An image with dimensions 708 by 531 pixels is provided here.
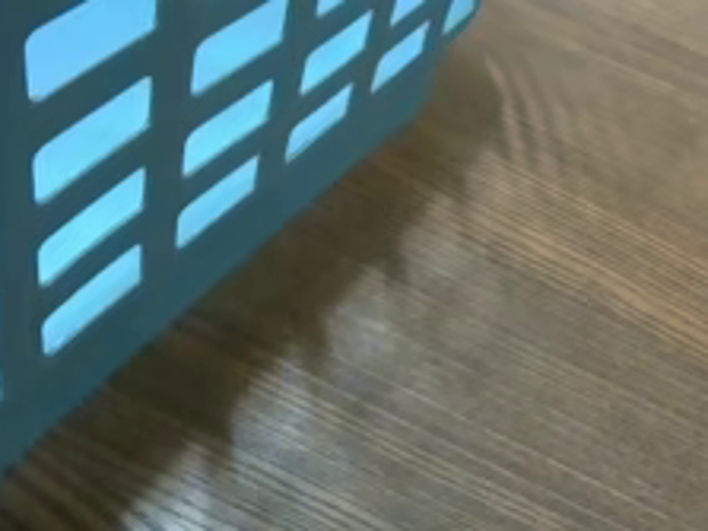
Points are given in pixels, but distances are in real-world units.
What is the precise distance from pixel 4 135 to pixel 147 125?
3.5 cm

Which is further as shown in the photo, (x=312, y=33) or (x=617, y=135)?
(x=617, y=135)

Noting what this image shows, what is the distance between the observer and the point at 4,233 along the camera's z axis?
0.179 metres

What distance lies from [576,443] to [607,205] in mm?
95

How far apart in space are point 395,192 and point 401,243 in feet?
0.068

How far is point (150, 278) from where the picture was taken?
236 mm

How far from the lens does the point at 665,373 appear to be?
0.283m

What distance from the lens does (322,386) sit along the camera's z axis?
0.274 meters

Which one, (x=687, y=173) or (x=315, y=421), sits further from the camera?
(x=687, y=173)

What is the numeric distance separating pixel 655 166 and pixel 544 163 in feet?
0.131

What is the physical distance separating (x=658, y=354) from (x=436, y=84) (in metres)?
0.130

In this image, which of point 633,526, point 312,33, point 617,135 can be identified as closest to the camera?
point 312,33

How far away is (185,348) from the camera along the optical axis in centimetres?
27.9

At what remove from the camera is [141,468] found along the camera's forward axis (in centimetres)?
25.5

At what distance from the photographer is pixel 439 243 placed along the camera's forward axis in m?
0.312

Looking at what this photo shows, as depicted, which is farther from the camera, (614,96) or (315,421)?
(614,96)

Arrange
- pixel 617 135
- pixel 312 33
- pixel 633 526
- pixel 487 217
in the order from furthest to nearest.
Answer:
pixel 617 135
pixel 487 217
pixel 633 526
pixel 312 33

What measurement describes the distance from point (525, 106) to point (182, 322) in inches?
5.74

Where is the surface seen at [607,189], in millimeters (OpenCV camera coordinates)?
(84, -25, 334)

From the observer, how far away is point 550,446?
0.265 m

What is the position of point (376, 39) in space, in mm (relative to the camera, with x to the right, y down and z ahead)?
(7, -55, 257)

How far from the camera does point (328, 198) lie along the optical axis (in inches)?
12.60

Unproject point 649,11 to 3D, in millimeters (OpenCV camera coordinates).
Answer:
(121, -105, 410)
